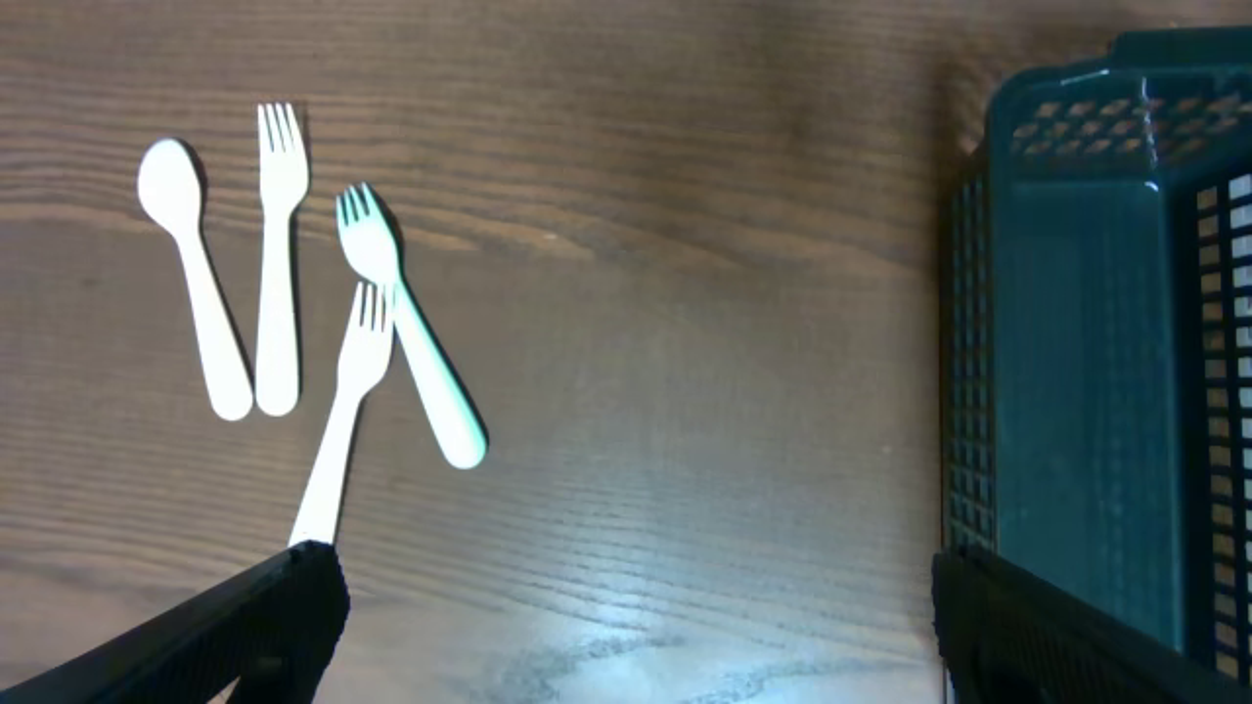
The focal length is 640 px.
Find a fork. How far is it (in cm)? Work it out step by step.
Pixel: (284, 163)
Endpoints: (281, 415), (284, 104)
Size in pixels = √((284 − 281)² + (415 − 104)²) = 311 px
Actual size ≈ 16.9 cm
Distance from the camera = focal length × actual size ÷ size in pixels = 640 × 16.9 ÷ 311 = 34.8 cm
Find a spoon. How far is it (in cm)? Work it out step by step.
Pixel: (167, 169)
Endpoints: (153, 144), (247, 412)
Size in pixels = √((247 − 153)² + (412 − 144)²) = 284 px
Actual size ≈ 15.9 cm
Distance from the camera = focal length × actual size ÷ size in pixels = 640 × 15.9 ÷ 284 = 35.8 cm
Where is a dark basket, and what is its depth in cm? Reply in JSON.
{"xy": [1098, 266], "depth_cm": 29.4}
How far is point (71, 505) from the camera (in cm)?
34.3
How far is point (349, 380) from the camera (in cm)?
33.0
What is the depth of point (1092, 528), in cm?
28.8
